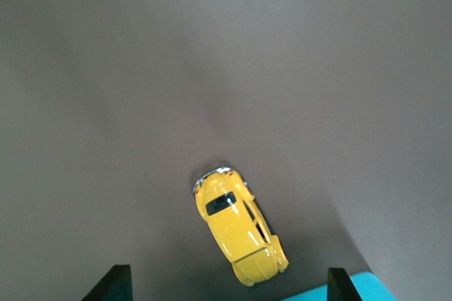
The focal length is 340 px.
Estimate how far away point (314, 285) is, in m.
0.321
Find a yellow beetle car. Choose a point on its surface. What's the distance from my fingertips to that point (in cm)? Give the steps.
Where the fingertips would meet: pixel (232, 274), depth: about 16.4 cm
Yellow beetle car: pixel (247, 241), depth: about 28.1 cm
Ahead = object depth - fingertip depth = 28.1 - 16.4 = 11.7 cm
Right of the fingertips: about 0.5 cm
Down from the fingertips: about 1.5 cm
Distance = sqrt(ahead^2 + right^2 + down^2) = sqrt(11.7^2 + 0.5^2 + 1.5^2) = 11.8 cm
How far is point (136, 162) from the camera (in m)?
0.300
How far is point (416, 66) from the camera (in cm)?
28.8
